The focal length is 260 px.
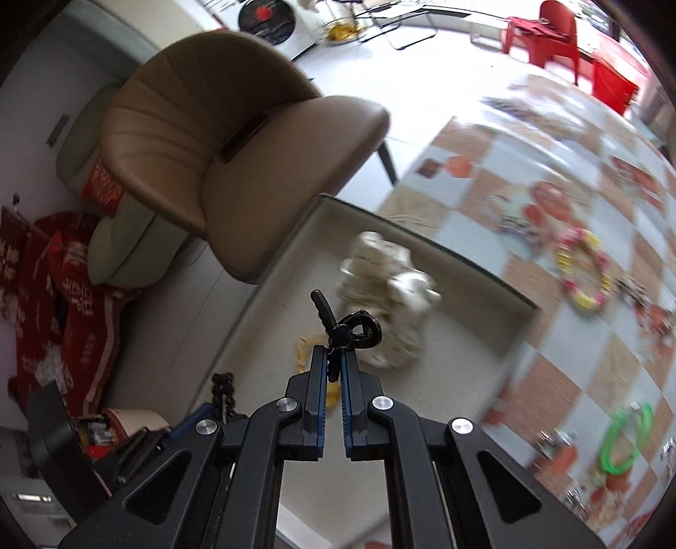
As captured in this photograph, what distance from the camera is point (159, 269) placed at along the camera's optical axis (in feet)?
3.680

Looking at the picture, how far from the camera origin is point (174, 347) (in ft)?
3.781

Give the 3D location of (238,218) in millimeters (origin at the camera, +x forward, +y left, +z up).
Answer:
(505, 193, 144)

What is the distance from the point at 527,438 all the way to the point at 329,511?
0.631 feet

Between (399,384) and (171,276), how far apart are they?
1465 mm

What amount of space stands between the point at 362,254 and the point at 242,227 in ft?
1.235

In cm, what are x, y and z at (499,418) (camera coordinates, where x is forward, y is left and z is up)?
(15.9, -13.6, -10.6)

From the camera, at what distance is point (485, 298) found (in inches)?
7.03

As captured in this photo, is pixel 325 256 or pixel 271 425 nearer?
pixel 271 425

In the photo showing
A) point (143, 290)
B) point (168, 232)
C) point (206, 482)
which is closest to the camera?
point (206, 482)

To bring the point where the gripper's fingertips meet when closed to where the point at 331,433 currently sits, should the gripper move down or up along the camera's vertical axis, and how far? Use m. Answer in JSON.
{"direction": "down", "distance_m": 0.091}

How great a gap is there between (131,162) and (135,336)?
132.1 centimetres

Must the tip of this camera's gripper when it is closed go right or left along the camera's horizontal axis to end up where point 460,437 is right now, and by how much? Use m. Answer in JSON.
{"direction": "right", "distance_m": 0.034}

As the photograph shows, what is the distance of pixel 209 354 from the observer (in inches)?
41.13

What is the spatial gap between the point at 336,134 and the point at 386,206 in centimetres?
32.6

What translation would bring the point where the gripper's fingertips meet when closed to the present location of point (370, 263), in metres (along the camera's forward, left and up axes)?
(0.060, -0.028, 0.055)

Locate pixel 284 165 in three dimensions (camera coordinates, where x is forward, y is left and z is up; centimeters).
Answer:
(49.3, 9.8, 25.5)

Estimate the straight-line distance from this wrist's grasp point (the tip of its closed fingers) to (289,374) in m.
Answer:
0.120

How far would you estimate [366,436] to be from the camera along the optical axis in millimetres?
65

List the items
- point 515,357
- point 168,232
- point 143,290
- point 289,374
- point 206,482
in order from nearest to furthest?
1. point 206,482
2. point 515,357
3. point 289,374
4. point 168,232
5. point 143,290

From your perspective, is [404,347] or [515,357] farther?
[404,347]

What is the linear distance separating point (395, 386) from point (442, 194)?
0.598 ft

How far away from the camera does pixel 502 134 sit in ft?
0.684

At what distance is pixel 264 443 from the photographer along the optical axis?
0.189ft

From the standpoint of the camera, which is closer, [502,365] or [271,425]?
[271,425]

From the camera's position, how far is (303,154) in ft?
1.580

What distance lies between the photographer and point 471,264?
0.556 ft
